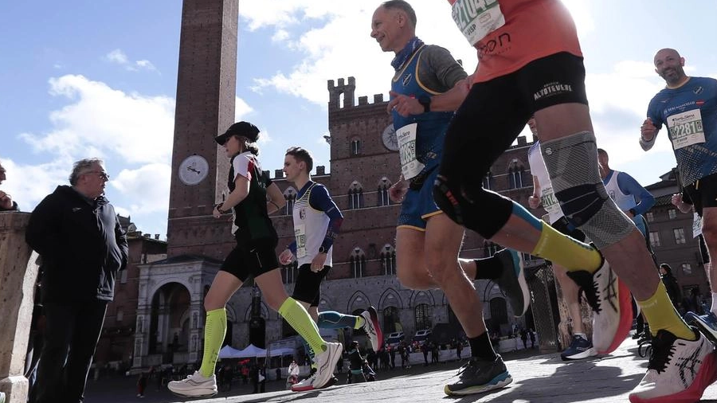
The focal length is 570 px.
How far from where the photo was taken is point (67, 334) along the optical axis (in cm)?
462

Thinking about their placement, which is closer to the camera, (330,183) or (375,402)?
(375,402)

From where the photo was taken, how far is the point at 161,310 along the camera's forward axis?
35499mm

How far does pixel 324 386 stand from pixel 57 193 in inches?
109

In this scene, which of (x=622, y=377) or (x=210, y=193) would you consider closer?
(x=622, y=377)

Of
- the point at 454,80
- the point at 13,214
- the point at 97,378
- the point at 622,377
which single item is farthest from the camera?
the point at 97,378

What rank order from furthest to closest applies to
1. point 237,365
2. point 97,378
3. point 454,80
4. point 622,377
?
point 97,378
point 237,365
point 454,80
point 622,377

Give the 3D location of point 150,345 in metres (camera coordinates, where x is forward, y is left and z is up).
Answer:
(34.20, 12.49, -8.61)

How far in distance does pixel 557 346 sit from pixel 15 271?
6.15m

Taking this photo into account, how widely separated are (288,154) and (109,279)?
2029mm

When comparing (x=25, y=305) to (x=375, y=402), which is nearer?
(x=375, y=402)

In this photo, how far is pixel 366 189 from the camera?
121ft

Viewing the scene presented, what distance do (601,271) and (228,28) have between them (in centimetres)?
4499

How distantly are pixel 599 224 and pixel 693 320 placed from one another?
2.34 feet

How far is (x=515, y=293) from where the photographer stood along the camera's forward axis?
3.44 m

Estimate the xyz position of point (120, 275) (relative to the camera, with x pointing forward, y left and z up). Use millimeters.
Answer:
(43997, 18386, -5747)

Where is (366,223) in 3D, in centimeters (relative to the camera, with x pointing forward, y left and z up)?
(3635, -51, -138)

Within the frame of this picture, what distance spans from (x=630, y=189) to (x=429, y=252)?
118 inches

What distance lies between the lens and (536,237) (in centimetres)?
233

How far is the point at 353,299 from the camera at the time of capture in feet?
115

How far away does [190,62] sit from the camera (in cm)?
4191

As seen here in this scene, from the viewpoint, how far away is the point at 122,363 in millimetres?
37461

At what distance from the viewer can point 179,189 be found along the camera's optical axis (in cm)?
3874
